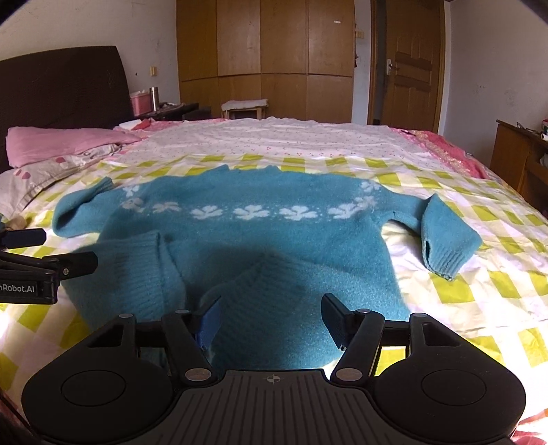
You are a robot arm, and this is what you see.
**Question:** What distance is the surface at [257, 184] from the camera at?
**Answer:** It's roughly 0.478m from the lens.

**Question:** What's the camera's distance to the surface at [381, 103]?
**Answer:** It's about 2.519m away.

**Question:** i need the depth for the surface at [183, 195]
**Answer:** It's roughly 0.450m from the lens.

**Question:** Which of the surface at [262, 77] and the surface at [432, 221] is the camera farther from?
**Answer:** The surface at [262, 77] is more distant.

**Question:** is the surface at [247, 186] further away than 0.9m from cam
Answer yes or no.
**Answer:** no

